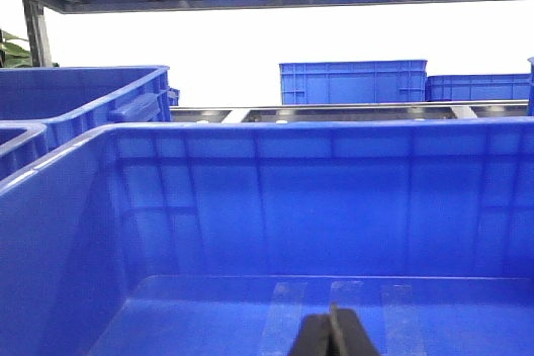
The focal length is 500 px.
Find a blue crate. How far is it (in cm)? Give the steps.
Position in the image: (362, 82)
Endpoints: (281, 84), (424, 80)
Size in pixels = sqrt((424 - 281)**2 + (84 - 80)**2) = 143 px
Real size ~ 42.1 cm
Depth = focal length * real size / size in pixels = 500 * 42.1 / 143 = 147.2 cm
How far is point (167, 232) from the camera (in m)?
0.49
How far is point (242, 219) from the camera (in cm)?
48.3
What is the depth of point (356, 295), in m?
0.48
